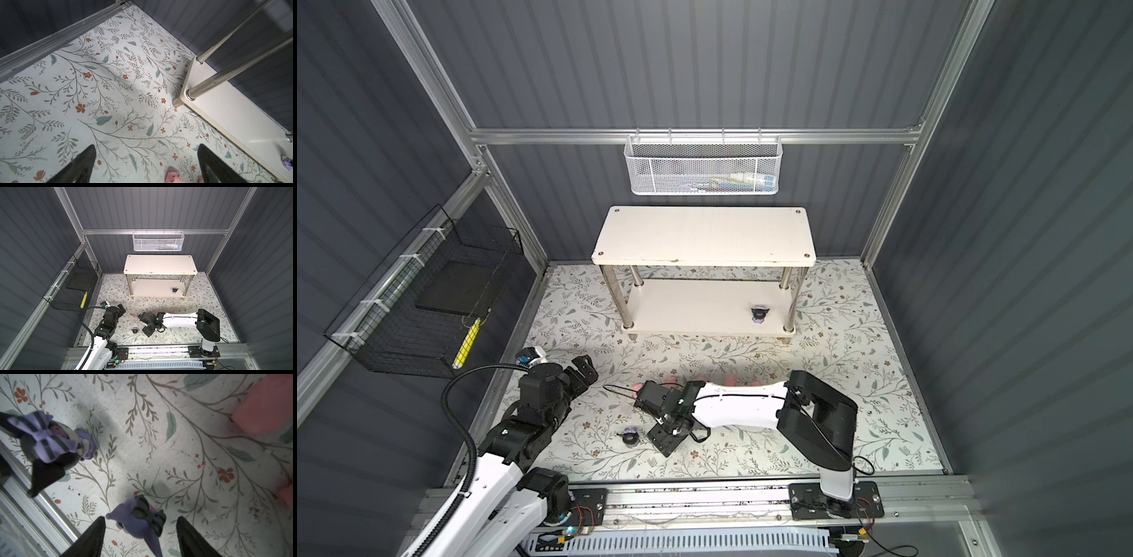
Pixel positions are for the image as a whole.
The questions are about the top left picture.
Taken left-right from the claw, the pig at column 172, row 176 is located 5.4 cm right.
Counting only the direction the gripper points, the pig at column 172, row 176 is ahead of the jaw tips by 5.3 cm.
